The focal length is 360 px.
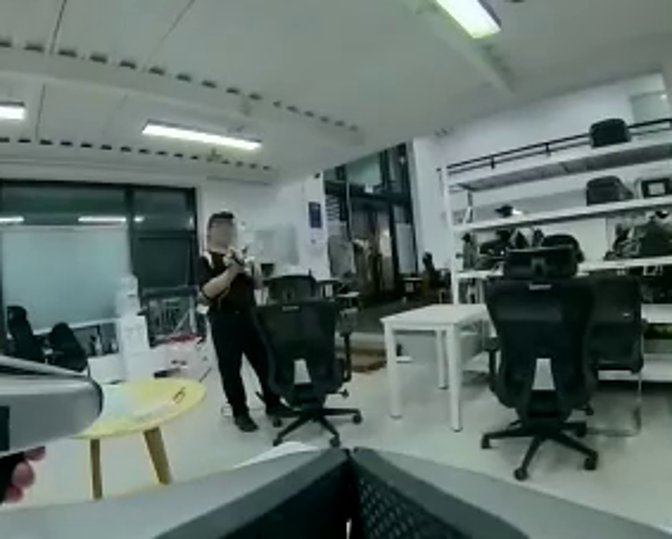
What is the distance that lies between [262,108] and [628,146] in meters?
3.187

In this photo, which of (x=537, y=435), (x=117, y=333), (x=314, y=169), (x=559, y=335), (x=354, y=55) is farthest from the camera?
(x=314, y=169)

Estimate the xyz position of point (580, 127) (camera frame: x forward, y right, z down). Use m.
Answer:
(5.702, 4.587, -2.737)

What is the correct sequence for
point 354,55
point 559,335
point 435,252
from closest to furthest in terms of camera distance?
point 559,335, point 354,55, point 435,252

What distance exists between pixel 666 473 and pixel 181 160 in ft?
18.769

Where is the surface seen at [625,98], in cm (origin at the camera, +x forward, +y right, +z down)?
(527.0, 544.8, -330.8)

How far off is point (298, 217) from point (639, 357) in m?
5.026

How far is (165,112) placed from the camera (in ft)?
10.988

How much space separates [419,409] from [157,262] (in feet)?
12.926

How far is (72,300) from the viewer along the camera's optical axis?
3.968m

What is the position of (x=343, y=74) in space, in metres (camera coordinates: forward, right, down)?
(3.016, 0.052, -1.756)

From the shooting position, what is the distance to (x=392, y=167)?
6.253m

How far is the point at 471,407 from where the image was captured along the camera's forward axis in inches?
99.21

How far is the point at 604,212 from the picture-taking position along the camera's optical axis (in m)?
2.303

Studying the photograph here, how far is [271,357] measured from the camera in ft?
7.163

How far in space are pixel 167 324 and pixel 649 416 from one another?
17.173 ft

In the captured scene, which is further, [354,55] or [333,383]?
[354,55]

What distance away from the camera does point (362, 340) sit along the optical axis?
4.750 metres

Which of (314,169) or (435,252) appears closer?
(314,169)

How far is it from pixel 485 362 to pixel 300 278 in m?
2.082

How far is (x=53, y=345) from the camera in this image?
350.3cm

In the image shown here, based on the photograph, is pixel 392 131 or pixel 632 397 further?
pixel 392 131

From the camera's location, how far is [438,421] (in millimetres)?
2357
